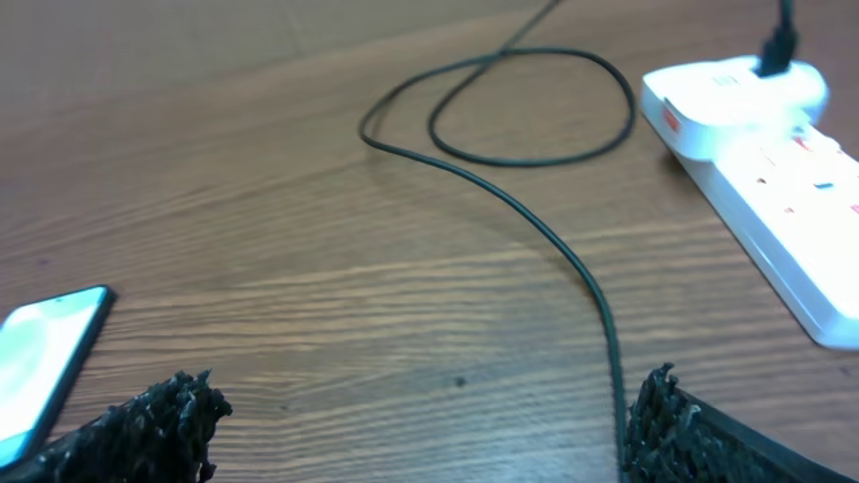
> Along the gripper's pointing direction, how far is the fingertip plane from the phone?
about 15.6 centimeters
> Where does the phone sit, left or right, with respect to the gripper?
left
